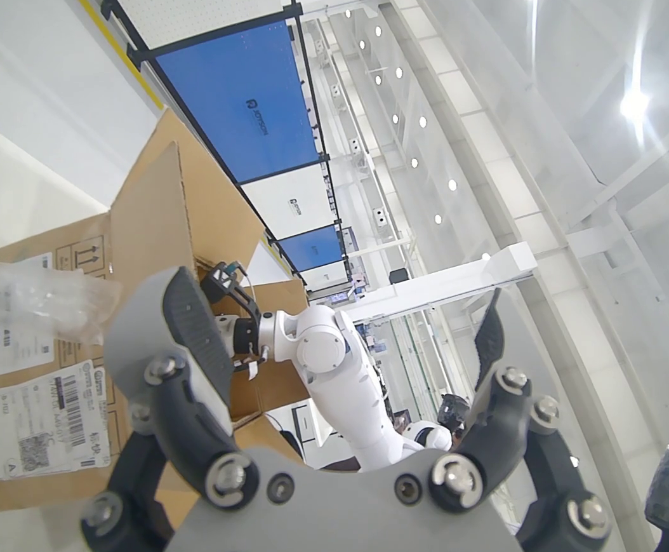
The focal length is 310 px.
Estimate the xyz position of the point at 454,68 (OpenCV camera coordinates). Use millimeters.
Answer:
(2321, -4036, 5639)

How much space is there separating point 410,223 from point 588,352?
448.0cm

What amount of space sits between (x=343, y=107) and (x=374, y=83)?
1.21 meters

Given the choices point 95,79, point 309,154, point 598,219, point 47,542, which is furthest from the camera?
point 598,219

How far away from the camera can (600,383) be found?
3996 mm

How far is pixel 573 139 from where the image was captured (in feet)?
13.31

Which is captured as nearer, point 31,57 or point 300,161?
point 31,57

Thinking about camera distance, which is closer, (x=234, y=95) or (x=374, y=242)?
(x=234, y=95)

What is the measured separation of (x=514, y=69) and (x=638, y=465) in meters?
6.21

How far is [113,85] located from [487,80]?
5804 millimetres

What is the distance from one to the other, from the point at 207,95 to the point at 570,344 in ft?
17.64

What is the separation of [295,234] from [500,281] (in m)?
3.43

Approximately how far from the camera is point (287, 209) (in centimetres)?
381.9

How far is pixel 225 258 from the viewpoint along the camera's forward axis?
500 millimetres

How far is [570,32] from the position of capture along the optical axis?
360.5 centimetres

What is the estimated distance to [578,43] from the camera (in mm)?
3562

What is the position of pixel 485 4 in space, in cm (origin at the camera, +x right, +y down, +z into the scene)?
(251.3, -456.0, 467.4)

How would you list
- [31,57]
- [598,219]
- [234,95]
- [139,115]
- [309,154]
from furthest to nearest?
[598,219]
[309,154]
[234,95]
[139,115]
[31,57]

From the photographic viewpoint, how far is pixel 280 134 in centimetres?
279.1

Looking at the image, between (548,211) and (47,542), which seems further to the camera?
(548,211)

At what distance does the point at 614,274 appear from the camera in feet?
13.34

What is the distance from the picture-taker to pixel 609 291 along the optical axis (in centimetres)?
416.8

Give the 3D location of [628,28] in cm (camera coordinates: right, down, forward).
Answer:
(338.4, -287.1, 294.9)
